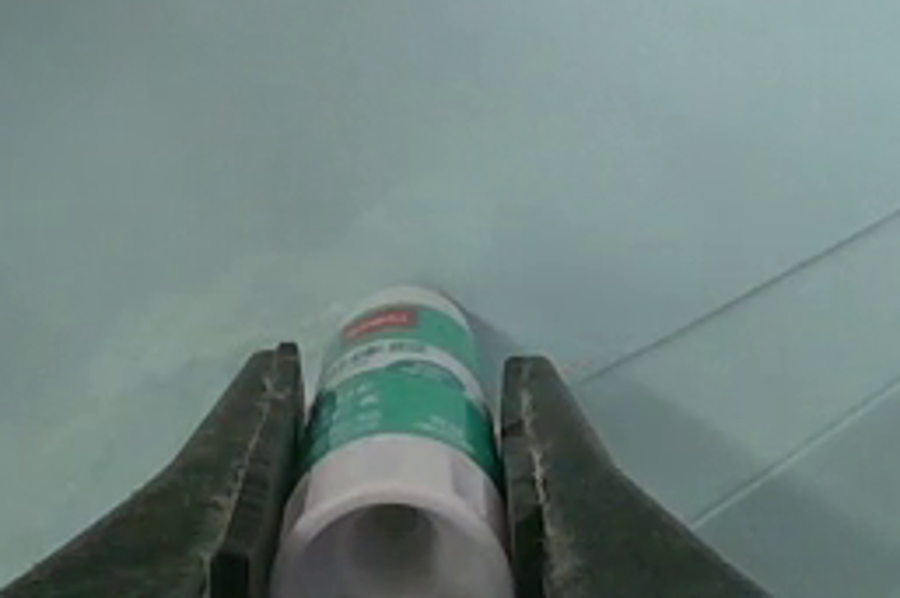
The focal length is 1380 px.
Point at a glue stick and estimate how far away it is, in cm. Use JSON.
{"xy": [390, 575], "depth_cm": 10.6}
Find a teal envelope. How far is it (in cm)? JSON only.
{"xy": [530, 5], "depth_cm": 17.4}
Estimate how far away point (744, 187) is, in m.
0.173
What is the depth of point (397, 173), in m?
0.177
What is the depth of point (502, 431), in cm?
12.8
